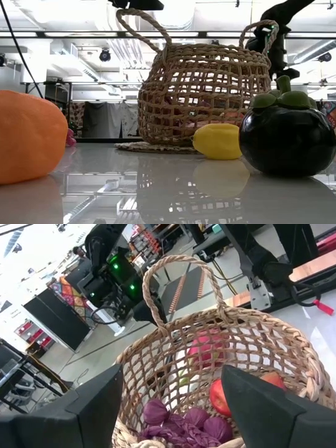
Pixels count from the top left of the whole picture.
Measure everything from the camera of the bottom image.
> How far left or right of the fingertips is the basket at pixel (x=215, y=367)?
Right: 0.123 metres.
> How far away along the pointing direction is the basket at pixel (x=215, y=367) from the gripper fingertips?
0.299 metres.
